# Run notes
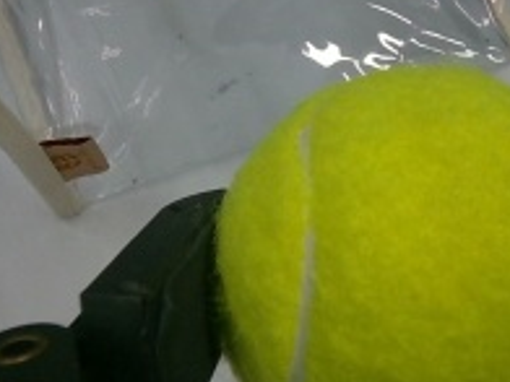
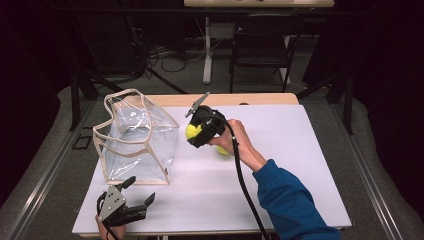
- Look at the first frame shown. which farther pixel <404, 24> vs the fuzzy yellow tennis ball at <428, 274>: pixel <404, 24>
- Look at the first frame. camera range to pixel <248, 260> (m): 0.066
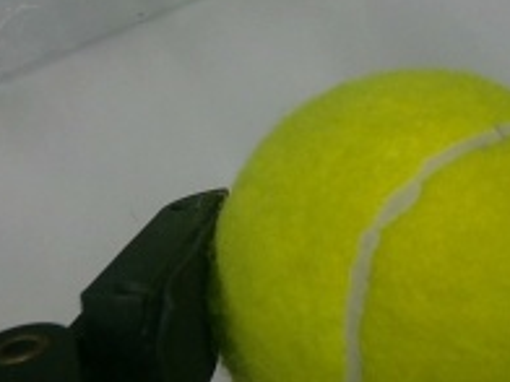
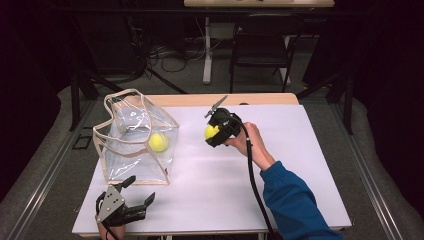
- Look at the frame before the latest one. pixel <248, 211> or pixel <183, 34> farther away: pixel <183, 34>
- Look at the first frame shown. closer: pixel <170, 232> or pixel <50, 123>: pixel <170, 232>
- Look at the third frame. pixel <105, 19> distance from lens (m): 0.255
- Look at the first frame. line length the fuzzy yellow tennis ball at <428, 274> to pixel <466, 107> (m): 0.020
